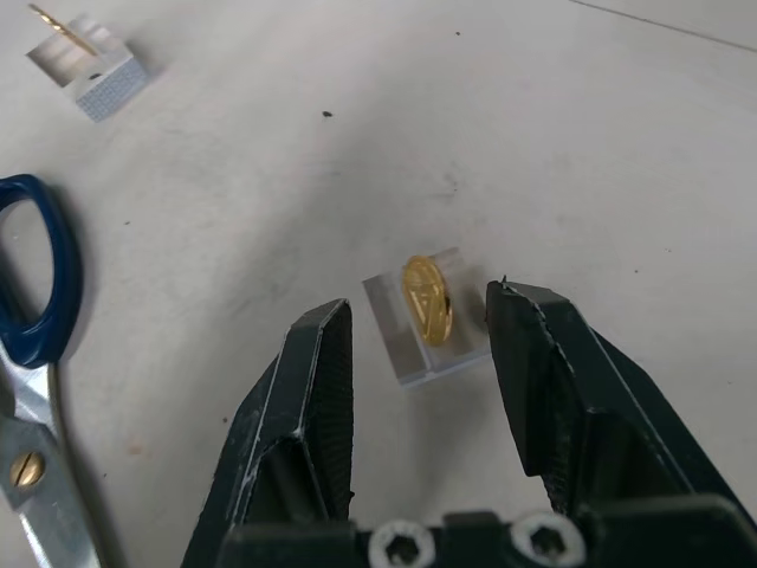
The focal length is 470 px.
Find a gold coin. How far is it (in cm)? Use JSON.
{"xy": [424, 289], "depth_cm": 12.7}
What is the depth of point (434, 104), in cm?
17.4
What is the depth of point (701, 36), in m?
0.18
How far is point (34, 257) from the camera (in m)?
0.16
